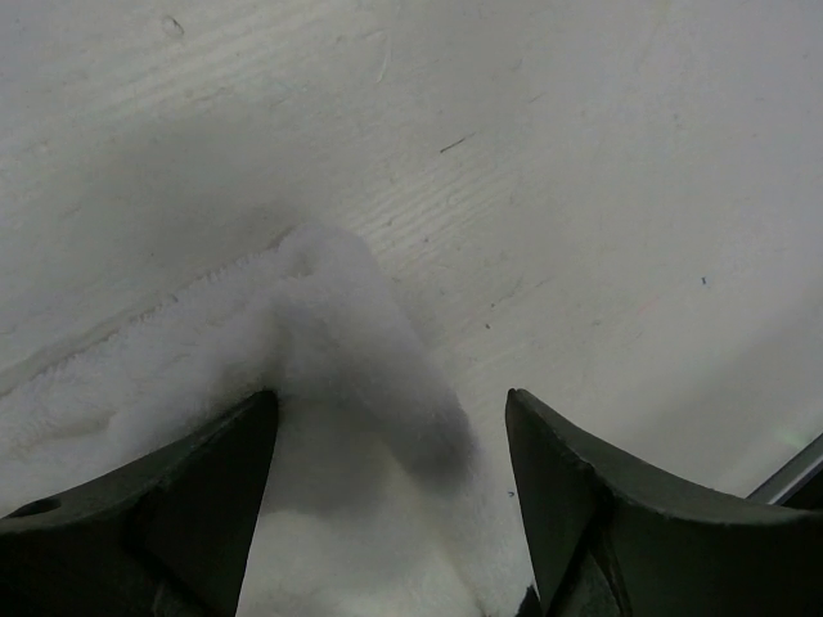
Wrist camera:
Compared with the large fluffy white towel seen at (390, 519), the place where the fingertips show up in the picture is higher.
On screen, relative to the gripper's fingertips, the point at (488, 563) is lower.
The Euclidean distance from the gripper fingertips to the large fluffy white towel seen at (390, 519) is 2.8 in.
